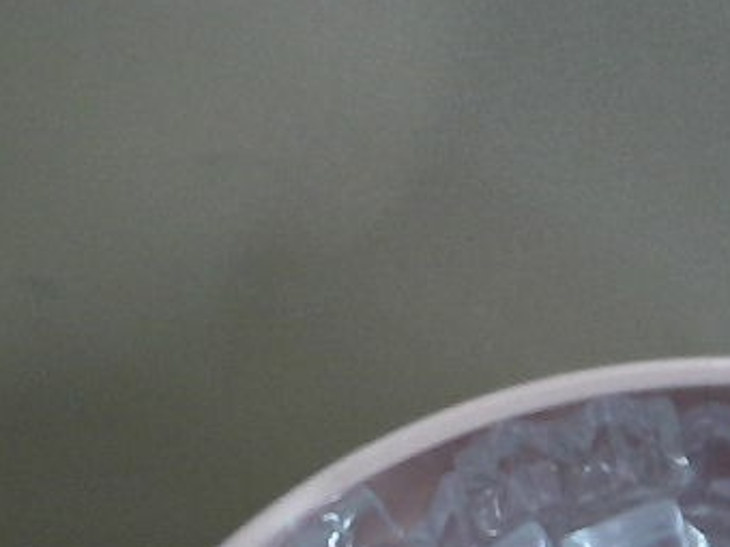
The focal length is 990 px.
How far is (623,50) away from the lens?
219 millimetres

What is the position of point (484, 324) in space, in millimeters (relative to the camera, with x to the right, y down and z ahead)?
(27, 12, 224)

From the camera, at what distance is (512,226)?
222 millimetres

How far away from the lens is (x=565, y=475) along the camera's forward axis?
17.8cm

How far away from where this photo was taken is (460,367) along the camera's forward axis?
0.737ft

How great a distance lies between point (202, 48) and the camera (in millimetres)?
224

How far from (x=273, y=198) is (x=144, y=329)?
0.138 feet

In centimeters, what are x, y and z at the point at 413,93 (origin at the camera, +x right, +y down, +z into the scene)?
(1.1, -4.0, 22.2)

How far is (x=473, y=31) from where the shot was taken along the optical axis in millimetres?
221

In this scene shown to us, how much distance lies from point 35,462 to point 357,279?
86 millimetres

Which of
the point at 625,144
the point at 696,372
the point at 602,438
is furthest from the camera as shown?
the point at 625,144

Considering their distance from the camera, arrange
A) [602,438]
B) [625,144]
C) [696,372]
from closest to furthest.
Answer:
[696,372] < [602,438] < [625,144]

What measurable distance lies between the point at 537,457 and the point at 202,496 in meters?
0.088

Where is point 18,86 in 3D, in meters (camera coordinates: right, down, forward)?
(-0.077, -0.041, 0.227)

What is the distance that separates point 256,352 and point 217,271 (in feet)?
0.067

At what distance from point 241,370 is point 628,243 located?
92 millimetres

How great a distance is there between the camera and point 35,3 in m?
0.226

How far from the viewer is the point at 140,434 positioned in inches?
9.04

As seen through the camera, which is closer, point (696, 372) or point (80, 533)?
point (696, 372)

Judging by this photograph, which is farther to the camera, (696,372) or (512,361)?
(512,361)

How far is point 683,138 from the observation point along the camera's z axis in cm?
21.9

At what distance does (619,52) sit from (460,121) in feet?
0.124
